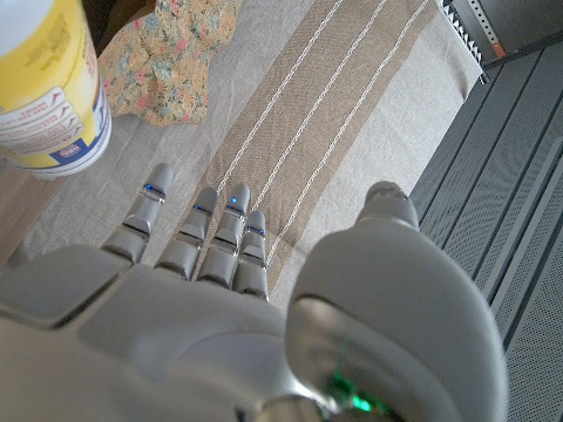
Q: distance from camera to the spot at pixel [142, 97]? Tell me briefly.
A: Roughly 44.9 centimetres.
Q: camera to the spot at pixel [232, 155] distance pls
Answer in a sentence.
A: The camera is 68.9 centimetres from the spot at pixel [232, 155].
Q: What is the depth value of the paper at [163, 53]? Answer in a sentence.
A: It's 40.7 centimetres away.
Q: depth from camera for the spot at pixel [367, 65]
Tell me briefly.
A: Looks like 84.4 centimetres.
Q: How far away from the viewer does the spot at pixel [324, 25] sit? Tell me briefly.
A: 77.7 centimetres or so.
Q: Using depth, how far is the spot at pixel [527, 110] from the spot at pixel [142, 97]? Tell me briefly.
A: ~207.0 centimetres
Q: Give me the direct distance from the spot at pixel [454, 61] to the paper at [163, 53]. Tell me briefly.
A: Around 98.7 centimetres, point to point.
